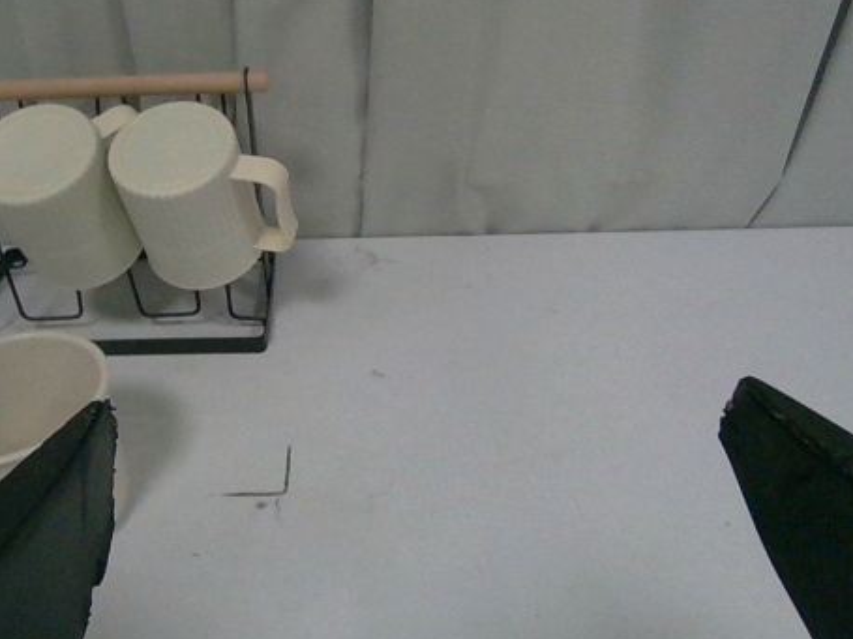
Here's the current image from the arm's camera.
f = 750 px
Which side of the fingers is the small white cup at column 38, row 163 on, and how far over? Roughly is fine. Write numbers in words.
Left seventeen centimetres
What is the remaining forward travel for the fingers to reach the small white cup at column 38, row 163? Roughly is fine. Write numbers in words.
Thirty-one centimetres
